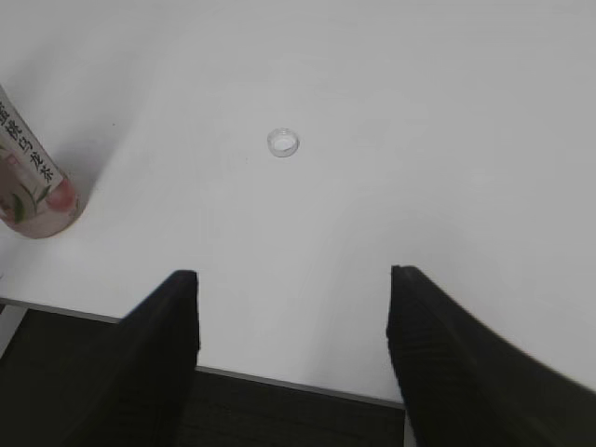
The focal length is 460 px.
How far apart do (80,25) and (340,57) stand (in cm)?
34.3

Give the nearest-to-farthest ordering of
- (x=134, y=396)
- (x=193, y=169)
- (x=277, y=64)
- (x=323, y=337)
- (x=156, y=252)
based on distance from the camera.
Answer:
(x=134, y=396)
(x=323, y=337)
(x=156, y=252)
(x=193, y=169)
(x=277, y=64)

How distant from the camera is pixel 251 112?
0.50m

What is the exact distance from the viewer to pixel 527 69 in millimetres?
521

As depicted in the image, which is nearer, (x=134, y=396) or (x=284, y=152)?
(x=134, y=396)

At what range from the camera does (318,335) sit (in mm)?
356

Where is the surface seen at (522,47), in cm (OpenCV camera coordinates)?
(26.2, -18.8, 54.3)

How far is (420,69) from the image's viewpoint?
0.53 meters

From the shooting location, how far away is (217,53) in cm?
55.7

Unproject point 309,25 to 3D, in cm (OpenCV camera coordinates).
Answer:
(1.2, -23.0, 58.2)

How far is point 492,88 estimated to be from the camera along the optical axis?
50.5 centimetres

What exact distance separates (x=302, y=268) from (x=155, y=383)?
30.5cm

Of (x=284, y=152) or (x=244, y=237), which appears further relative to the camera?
(x=284, y=152)

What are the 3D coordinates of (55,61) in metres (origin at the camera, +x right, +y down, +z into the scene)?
(-0.297, -0.175, 0.559)

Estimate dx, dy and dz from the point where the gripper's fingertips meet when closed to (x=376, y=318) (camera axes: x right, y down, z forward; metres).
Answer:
(0.062, 0.063, 0.241)

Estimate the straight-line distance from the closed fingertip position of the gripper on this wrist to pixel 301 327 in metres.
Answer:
0.25

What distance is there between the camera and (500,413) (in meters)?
0.06

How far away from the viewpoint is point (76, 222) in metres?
0.42

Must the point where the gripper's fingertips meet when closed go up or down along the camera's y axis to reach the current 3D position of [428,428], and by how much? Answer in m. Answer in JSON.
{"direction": "down", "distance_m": 0.020}

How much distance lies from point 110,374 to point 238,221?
1.139ft

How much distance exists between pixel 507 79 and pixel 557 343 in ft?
0.97

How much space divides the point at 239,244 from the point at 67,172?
198 millimetres

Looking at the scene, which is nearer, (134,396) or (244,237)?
(134,396)

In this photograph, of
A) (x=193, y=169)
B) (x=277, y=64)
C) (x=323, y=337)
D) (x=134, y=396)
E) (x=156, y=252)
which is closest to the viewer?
(x=134, y=396)

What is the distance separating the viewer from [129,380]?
2.87 inches

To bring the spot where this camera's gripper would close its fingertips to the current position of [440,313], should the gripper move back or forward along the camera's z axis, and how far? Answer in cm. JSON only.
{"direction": "back", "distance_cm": 2.8}

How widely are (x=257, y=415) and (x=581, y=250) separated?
0.76 metres
